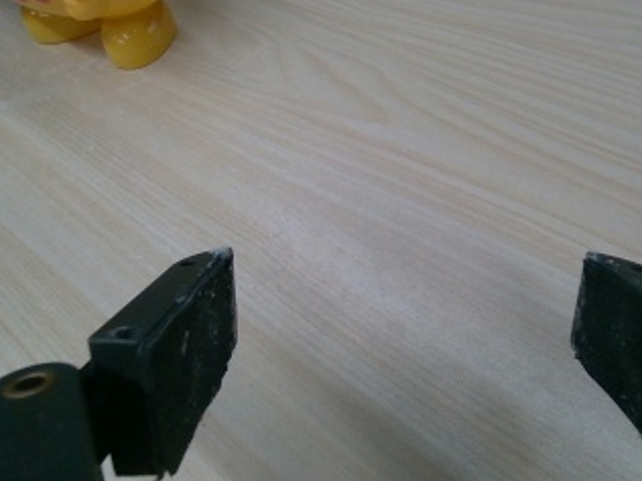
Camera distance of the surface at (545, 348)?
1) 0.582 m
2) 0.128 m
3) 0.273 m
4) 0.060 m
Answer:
2
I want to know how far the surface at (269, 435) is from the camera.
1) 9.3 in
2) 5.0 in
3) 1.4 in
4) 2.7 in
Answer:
2
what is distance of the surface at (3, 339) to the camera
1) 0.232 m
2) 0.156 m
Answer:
2
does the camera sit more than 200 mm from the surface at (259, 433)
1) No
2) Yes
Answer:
1
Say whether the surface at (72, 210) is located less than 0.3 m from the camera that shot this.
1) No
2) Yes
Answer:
2
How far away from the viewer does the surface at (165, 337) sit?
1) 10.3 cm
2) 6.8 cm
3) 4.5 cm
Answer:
2
